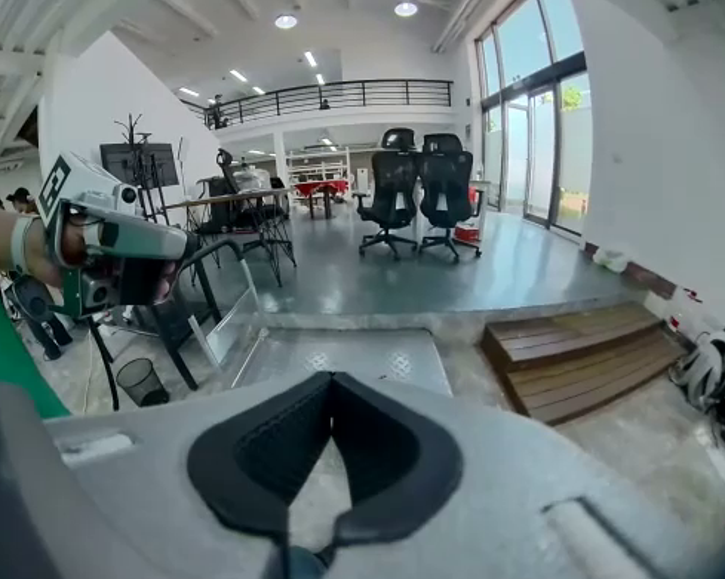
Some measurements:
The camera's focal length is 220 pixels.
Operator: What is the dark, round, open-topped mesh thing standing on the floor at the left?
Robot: It's a wastebasket.
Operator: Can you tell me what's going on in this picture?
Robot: A gripper's black fingers point into a bright, white-walled workspace with office chairs, tables, a raised grey floor and an upper balcony, while someone's arm holds another device on the left.
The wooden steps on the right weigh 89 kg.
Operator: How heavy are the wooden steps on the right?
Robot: The wooden steps weigh 89 kg.
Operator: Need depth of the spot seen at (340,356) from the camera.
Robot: 1.23 metres
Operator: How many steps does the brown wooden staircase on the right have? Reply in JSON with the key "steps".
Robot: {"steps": 2}
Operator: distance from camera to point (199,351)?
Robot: 1.41 metres
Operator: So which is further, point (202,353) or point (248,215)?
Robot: point (248,215)
